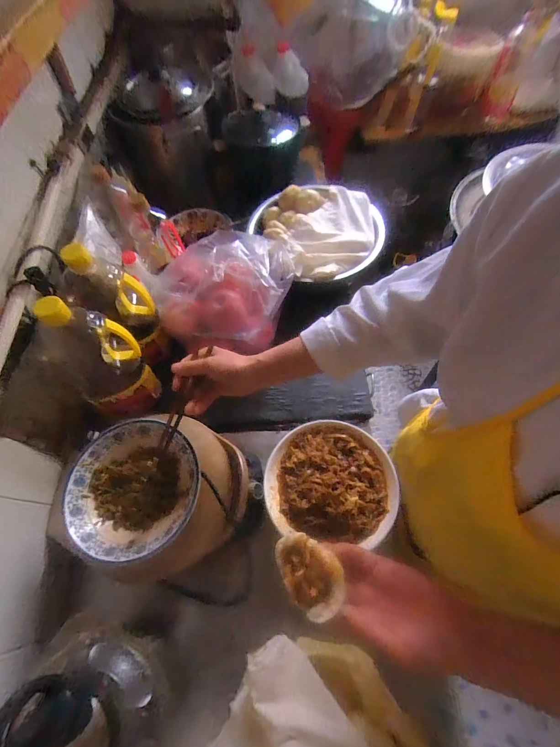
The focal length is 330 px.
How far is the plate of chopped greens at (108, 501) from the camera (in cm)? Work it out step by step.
Edge pixels: (130, 419), (130, 563)
Real span ≈ 23.3 cm
Span in the image = 563 - 419 = 144 px
Depth = focal length × real span / span in the image = 330 × 23.3 / 144 = 53.4 cm
